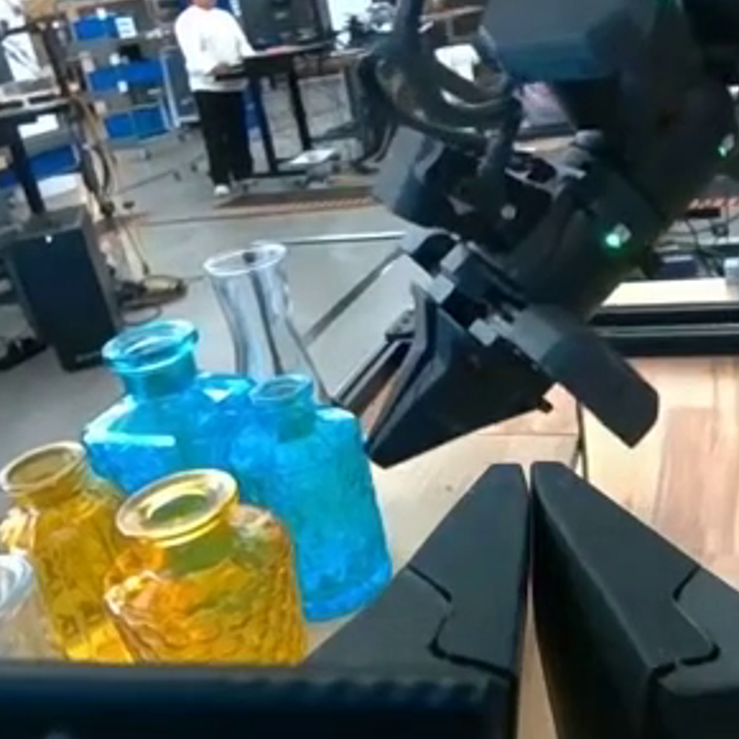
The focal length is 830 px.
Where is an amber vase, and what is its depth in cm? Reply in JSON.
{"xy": [202, 582], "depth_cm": 30.4}
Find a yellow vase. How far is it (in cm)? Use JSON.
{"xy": [54, 528], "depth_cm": 32.2}
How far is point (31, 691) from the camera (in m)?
0.034
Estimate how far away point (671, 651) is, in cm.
6.0
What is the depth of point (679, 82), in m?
0.307
